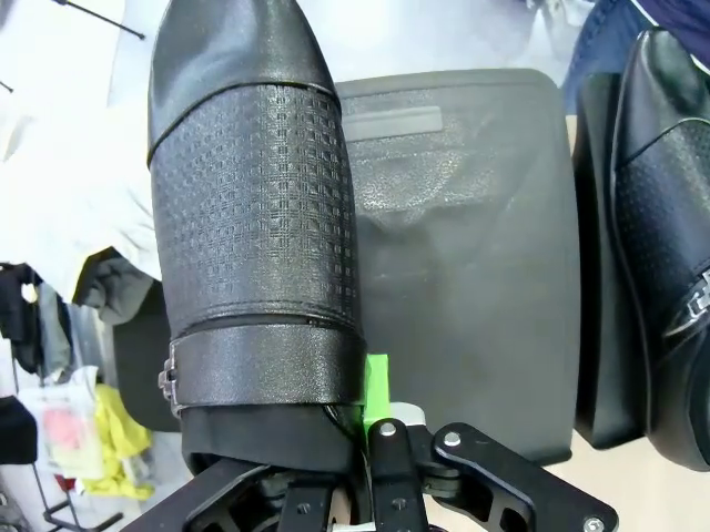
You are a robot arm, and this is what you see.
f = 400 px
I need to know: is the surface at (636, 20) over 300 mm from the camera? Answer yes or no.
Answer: Yes
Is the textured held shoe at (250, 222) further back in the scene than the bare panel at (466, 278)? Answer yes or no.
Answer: No
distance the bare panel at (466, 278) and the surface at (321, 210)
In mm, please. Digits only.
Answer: 125
